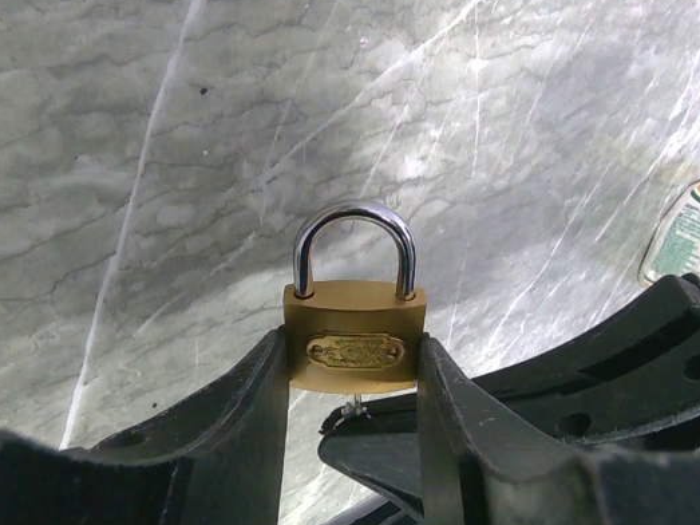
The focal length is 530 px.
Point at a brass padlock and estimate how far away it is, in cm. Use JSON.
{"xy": [352, 331], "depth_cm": 13.6}
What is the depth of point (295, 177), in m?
0.163
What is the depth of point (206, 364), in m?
0.179
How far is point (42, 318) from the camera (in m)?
0.136
